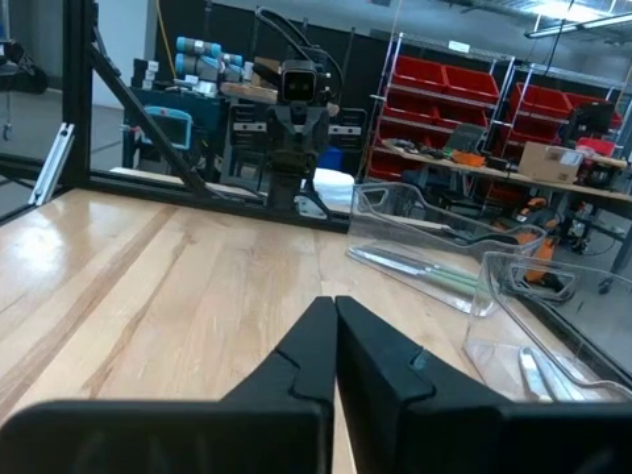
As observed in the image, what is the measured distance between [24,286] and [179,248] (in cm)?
19.2

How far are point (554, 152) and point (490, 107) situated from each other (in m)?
1.273

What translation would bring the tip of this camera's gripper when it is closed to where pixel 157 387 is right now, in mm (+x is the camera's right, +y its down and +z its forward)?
(-125, 95, 207)

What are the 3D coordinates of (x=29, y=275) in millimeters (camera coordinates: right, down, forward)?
(-287, 39, 409)

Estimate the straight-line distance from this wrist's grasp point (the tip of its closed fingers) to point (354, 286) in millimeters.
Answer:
460

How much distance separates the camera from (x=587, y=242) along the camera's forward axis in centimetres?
408.6

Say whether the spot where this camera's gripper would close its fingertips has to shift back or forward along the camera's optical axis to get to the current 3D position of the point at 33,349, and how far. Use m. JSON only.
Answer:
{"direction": "forward", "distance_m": 0.209}

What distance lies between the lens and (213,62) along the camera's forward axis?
266.1cm

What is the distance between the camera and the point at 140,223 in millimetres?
595

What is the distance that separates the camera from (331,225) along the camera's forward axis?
29.15 inches

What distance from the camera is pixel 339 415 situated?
336 millimetres

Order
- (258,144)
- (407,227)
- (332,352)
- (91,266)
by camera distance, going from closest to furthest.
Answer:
(332,352) → (91,266) → (258,144) → (407,227)

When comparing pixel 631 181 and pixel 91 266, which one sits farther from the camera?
pixel 631 181

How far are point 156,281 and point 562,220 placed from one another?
3865 millimetres

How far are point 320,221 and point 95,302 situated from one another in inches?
16.31

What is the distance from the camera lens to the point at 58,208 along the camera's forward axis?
1.904 feet

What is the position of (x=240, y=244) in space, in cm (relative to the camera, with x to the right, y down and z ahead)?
(-10.9, 1.0, 60.4)

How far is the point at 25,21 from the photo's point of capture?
3.763 m

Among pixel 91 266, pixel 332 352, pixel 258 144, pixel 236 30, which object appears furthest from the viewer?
pixel 236 30

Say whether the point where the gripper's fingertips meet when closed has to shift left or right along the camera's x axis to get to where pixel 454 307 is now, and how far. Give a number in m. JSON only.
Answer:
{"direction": "right", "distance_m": 0.177}

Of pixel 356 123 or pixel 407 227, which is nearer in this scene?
pixel 356 123

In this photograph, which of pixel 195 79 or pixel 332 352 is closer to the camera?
pixel 332 352

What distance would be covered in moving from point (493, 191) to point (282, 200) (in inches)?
127.76

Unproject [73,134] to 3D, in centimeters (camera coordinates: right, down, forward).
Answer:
(-39.7, -16.7, 67.1)

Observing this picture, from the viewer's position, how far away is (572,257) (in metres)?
3.911

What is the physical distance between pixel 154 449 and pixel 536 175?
360.8cm

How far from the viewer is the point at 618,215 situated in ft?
11.135
